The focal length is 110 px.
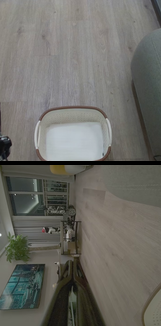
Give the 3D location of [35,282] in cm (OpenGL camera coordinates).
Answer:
(-96.6, -79.6, -235.1)

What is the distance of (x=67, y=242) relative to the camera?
2.683 m

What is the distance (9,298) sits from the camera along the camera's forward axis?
2.006 m

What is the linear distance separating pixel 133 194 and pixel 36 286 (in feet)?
7.882

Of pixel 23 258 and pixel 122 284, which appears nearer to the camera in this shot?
pixel 122 284

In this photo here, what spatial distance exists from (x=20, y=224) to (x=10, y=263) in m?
1.418

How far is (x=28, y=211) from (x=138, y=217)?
397.9 centimetres

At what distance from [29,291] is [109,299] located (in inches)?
65.56

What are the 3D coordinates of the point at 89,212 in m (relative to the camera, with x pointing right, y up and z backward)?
(0.147, 0.539, -1.849)

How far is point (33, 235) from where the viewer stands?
3.799m

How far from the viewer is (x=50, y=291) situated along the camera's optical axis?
7.325 feet

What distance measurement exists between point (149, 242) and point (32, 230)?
12.292 ft

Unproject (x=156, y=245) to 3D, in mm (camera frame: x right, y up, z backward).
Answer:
(393, -3, -606)

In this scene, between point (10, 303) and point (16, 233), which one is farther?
point (16, 233)

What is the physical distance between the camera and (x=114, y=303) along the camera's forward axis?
1086 millimetres

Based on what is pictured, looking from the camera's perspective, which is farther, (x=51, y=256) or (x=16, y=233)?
(x=16, y=233)

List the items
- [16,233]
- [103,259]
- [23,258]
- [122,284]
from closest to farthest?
[122,284] < [103,259] < [23,258] < [16,233]

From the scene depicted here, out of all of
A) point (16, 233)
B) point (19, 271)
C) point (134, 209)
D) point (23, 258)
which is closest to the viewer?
point (134, 209)

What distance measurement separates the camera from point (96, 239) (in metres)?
1.535

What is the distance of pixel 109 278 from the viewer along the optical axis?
1.169 metres

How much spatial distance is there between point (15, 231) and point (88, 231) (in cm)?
306.1

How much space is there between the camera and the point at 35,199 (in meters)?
3.699

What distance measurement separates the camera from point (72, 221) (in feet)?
11.443
